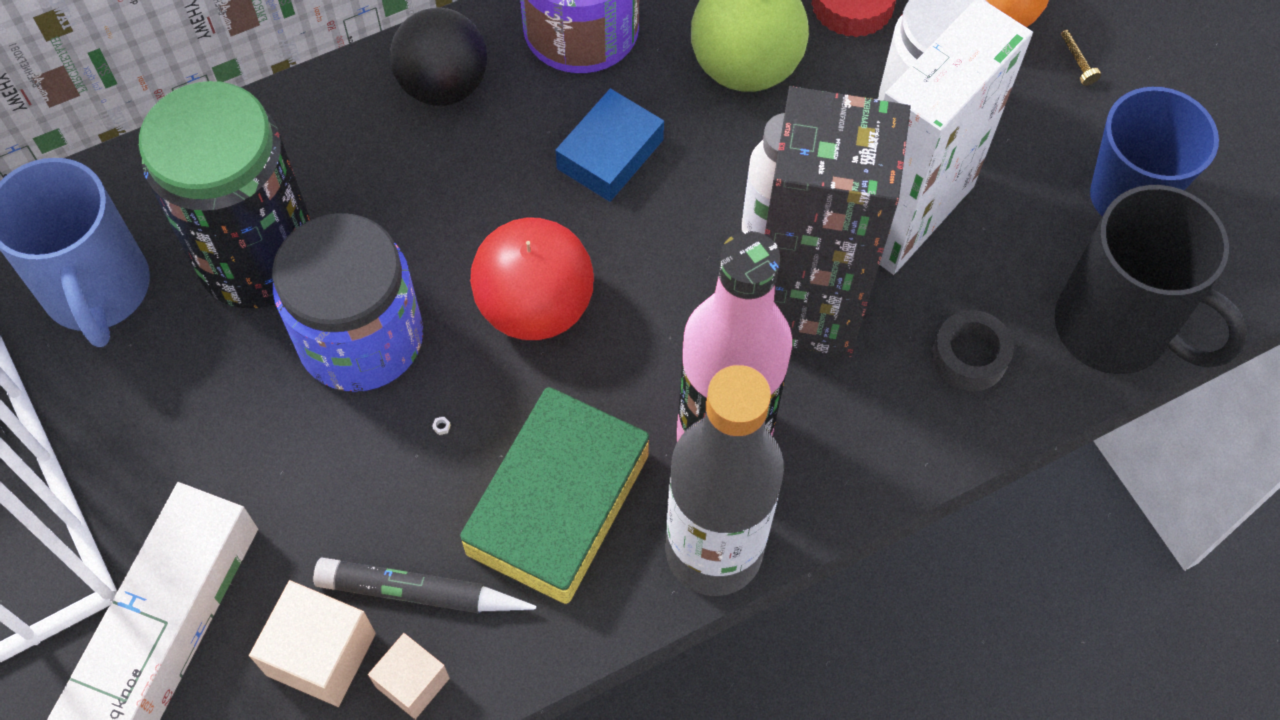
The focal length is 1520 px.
Which object has the greater depth, the mug at pixel (1156, 256) or the bottle at pixel (724, 487)?
The mug
Which is closer: the box at pixel (833, 210), the surface at (710, 162)?
The box at pixel (833, 210)
Checking: how far is the surface at (461, 45) from my camera right now? No need to be exact.
103 centimeters
What depth does the camera see the surface at (822, 479) at? No need to be exact.
96 centimeters
Report the depth value at the surface at (162, 389). No need to be exact.
98 centimeters
If you stretched a string from the mug at pixel (1156, 256) straight to the jar at pixel (347, 302), how long would it be? No need to be exact.
51 centimeters
What is the direct line distance between the surface at (1028, 370) and the box at pixel (833, 210)? No need to be exact.
23 centimeters
